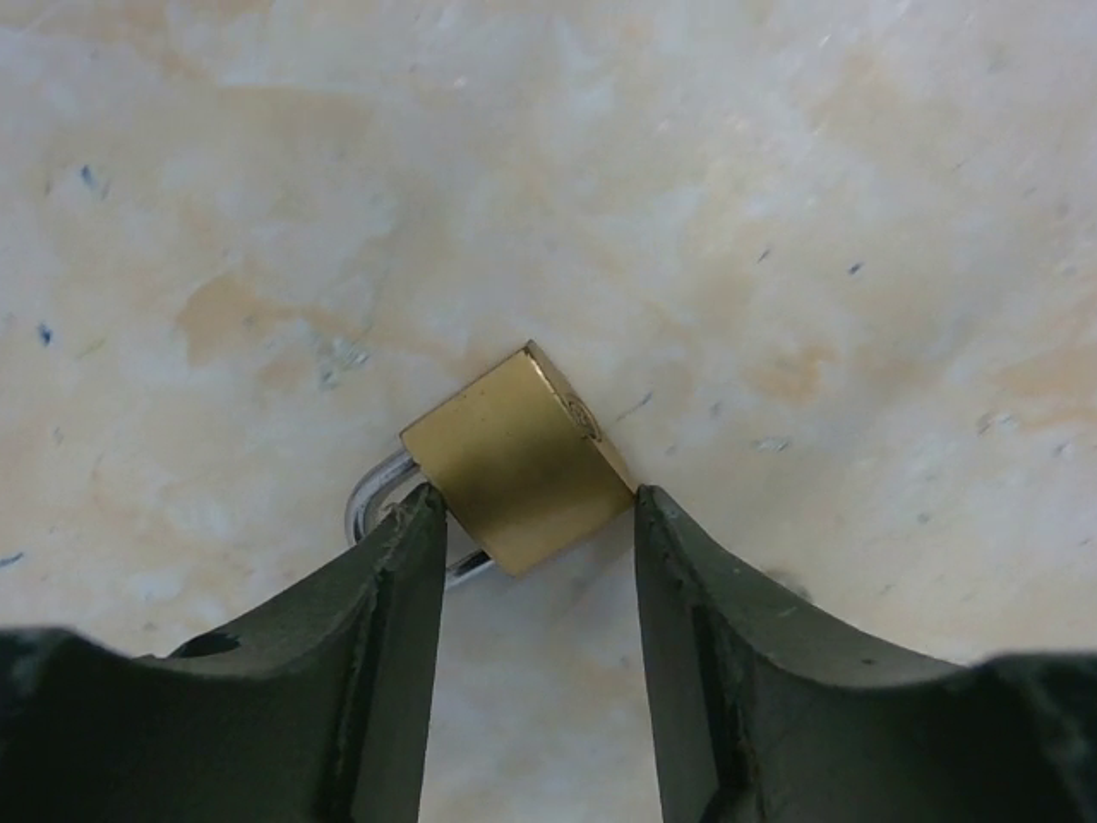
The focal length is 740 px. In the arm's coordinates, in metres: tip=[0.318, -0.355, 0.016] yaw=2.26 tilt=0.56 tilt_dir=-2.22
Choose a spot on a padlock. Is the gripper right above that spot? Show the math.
Padlock: pixel (511, 450)
Where the gripper would land: (541, 507)
Offset right in the picture ≈ -0.004 m
Offset up in the picture ≈ 0.014 m
Picture right, in the arm's axes = (cos(yaw), sin(yaw)) = (cos(2.26), sin(2.26)) = (-0.636, 0.772)
Picture up, in the arm's axes = (-sin(yaw), cos(yaw)) = (-0.772, -0.636)
Move = offset right * picture right + offset up * picture up = -0.004 * (-0.636, 0.772) + 0.014 * (-0.772, -0.636) = (-0.008, -0.012) m
Target = tip + move = (0.318, -0.355) + (-0.008, -0.012) = (0.310, -0.367) m
Length of the move = sqrt((-0.008)^2 + (-0.012)^2) = 0.014 m
Lined up (within 0.02 m)? 0.014 < 0.02, so yes
